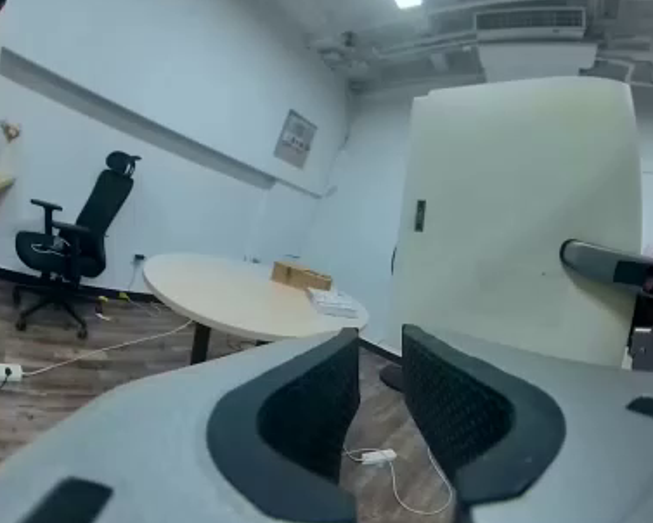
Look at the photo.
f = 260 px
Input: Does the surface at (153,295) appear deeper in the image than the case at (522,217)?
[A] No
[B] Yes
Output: B
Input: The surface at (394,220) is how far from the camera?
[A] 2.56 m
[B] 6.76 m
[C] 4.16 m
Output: A
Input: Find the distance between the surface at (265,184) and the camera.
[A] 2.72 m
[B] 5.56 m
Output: A
